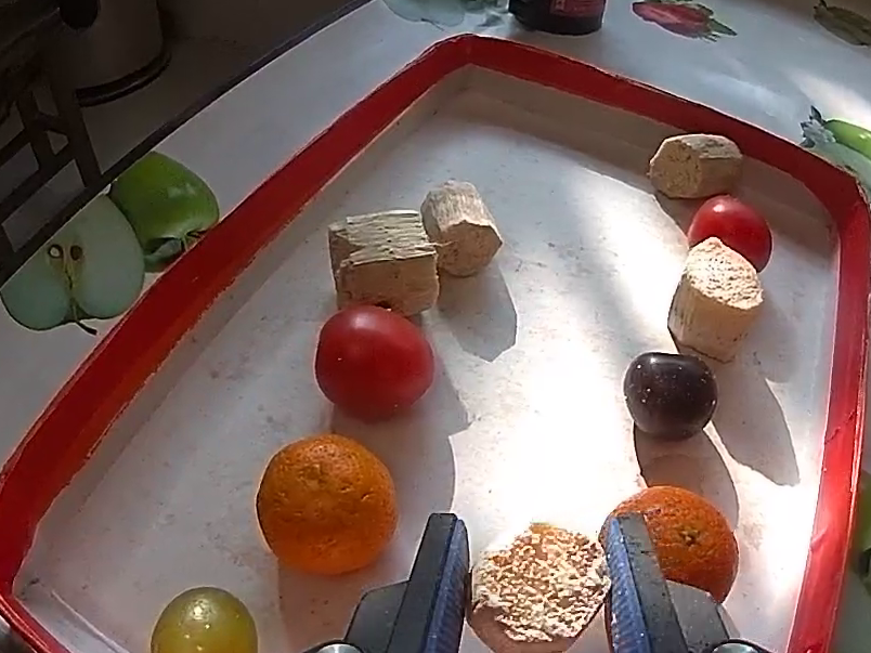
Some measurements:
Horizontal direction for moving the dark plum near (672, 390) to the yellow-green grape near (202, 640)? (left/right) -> left
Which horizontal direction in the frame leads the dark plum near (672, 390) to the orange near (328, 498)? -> left
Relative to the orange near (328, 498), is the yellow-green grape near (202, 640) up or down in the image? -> down
